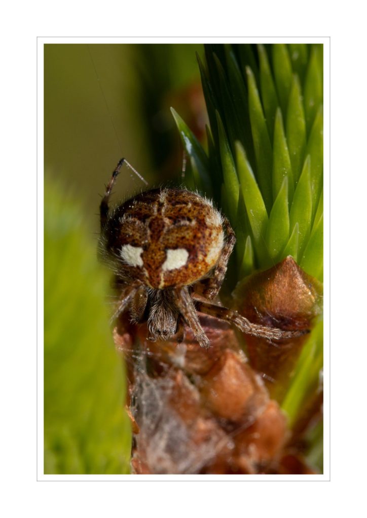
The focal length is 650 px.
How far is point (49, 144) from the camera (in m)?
0.035
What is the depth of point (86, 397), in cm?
2.7
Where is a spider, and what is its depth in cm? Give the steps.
Position in the image: (170, 261)
Edge pixels: (109, 180), (268, 339)
Size in the image = sqrt((268 - 109)**2 + (339 - 180)**2) = 225 px
Actual size ~ 1.1 cm
Distance from the camera = focal length * actual size / size in the image = 650 * 1.1 / 225 = 3.2 cm
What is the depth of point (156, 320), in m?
0.033
